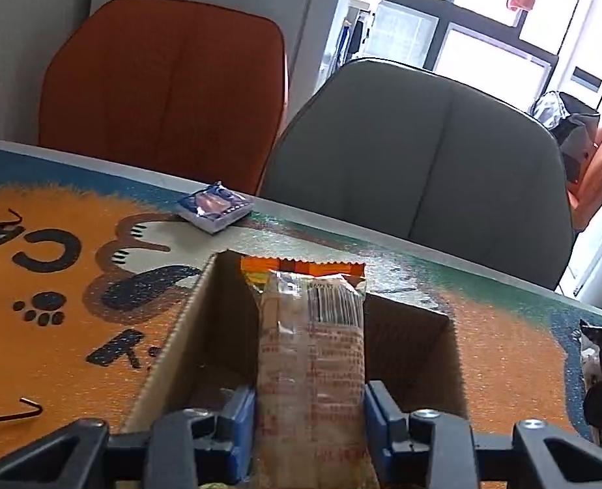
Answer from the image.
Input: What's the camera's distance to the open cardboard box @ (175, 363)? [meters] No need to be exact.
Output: around 0.23 m
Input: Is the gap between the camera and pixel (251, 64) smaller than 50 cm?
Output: no
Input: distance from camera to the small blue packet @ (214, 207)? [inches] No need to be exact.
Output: around 19 in
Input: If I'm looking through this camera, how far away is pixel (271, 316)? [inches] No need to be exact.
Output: around 6 in
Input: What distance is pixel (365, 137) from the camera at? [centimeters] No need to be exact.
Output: around 69 cm
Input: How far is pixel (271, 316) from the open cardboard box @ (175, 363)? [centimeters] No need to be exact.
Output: around 10 cm
